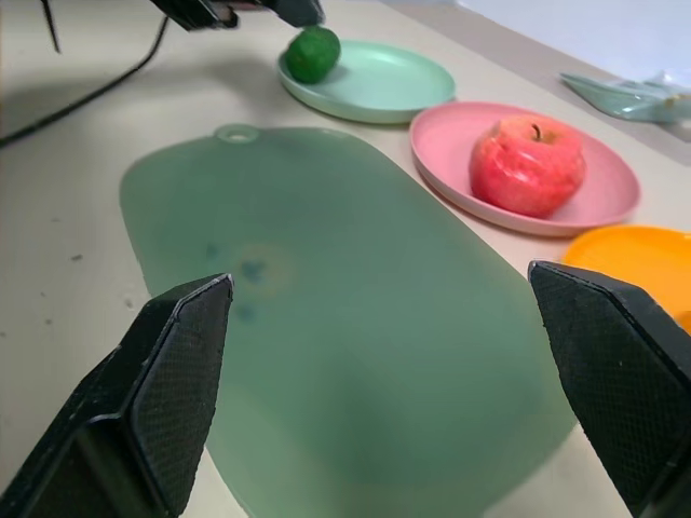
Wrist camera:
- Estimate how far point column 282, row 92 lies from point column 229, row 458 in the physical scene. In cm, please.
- Roughly 39 cm.
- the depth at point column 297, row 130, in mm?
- Its depth is about 407 mm.
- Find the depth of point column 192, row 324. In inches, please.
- About 3 in from the camera.
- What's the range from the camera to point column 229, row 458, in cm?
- It's 18 cm away.
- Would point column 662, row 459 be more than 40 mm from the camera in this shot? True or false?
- True
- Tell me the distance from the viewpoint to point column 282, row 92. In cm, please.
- 46 cm.
